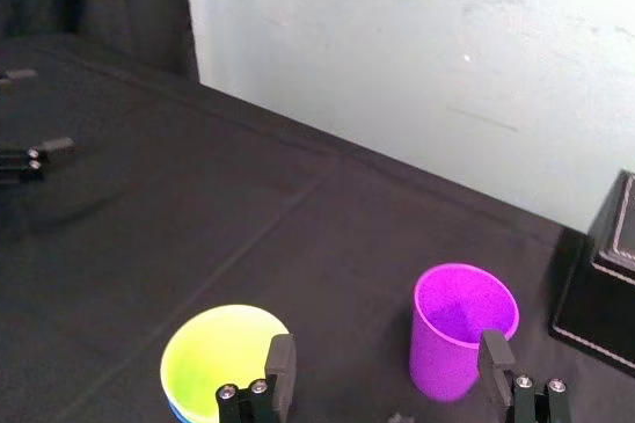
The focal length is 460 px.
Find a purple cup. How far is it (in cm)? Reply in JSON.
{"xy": [460, 301], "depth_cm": 31.8}
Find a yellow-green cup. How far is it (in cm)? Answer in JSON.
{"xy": [220, 348], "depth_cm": 25.5}
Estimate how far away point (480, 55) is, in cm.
68.1
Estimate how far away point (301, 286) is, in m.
0.381
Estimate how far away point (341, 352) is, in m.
0.337
